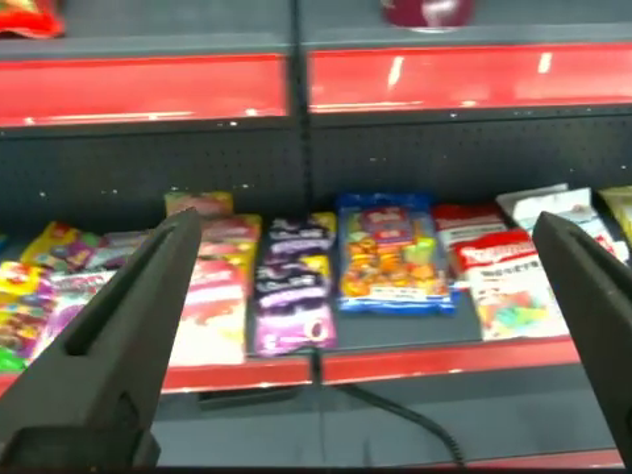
Q1. How far does the spot at (522, 440) lie from the point of view of this shot, in cm? No need to be exact. Answer in JSON.
A1. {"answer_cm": 87}

Q2. If I drew a straight line from the spot at (332, 49) to the spot at (444, 450), how long would it be, in cm? No need to be exact. Answer in JSON.
A2. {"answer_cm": 84}

Q3. Find the depth of the spot at (144, 108). I need it in cm. No need to be exact. Answer in JSON.
A3. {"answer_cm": 30}

Q4. Estimate depth: the spot at (444, 450). I need it in cm. No need to be exact. Answer in JSON.
A4. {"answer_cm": 86}

Q5. Can you tell if the spot at (195, 192) is closer to the camera than the spot at (524, 329)? Answer in JSON.
A5. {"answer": false}

Q6. What's the distance to the spot at (332, 49) from the camera position, in cm? No need to be exact. Answer in JSON.
A6. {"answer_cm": 29}

